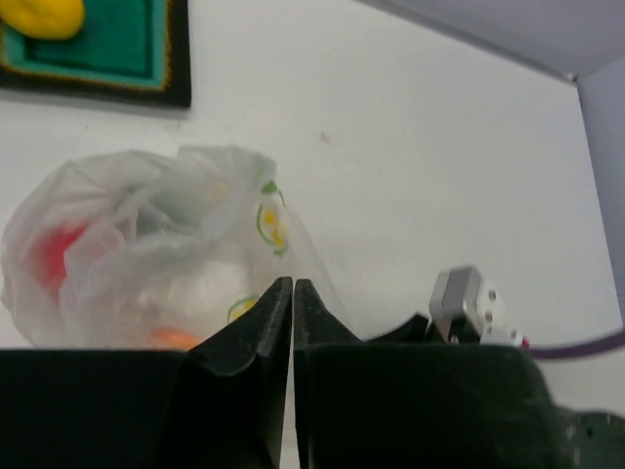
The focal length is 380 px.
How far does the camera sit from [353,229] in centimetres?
51.3

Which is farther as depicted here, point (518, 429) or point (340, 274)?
point (340, 274)

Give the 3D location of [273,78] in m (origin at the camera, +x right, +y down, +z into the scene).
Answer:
(-0.047, -0.220, 0.517)

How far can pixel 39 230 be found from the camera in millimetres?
366

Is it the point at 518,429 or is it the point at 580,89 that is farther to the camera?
the point at 580,89

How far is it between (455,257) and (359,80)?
305mm

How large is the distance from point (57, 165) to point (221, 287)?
0.691 ft

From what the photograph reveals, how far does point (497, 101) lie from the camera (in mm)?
710

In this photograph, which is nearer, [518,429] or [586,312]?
[518,429]

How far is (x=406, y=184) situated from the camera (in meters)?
0.569

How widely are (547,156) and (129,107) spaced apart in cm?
73.3

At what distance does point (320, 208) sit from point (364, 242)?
7.6 centimetres

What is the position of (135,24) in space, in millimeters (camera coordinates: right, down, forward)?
(-201, -250, 437)

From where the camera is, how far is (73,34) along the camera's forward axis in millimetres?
399

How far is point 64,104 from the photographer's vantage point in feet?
1.330

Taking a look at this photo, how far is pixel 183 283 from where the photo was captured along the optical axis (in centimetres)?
41.2

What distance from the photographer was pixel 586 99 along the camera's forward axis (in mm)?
853
